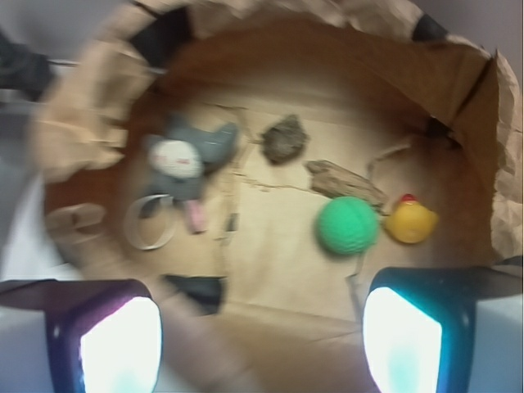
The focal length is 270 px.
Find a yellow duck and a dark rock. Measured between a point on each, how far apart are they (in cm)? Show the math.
Yellow duck: pixel (412, 223), depth ≈ 18.4 cm
Dark rock: pixel (286, 138), depth ≈ 20.1 cm
Gap across the image ≈ 10.6 cm
Depth gap = 20.1 − 18.4 = 1.7 cm
Straight-line distance = √(gap across the image² + depth gap²) = √(10.6² + 1.7²) = 10.7 cm
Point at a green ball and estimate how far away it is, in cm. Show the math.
Position in the image: (346, 221)
Edge pixels: (317, 225), (378, 225)
Size in the image = 378 − 317 = 61 px
True size ≈ 4.1 cm
Distance from the camera = focal length × true size / size in the image = 270 × 4.1 / 61 = 18.1 cm
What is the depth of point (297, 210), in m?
0.21
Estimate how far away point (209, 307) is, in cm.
19.1
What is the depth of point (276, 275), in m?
0.20
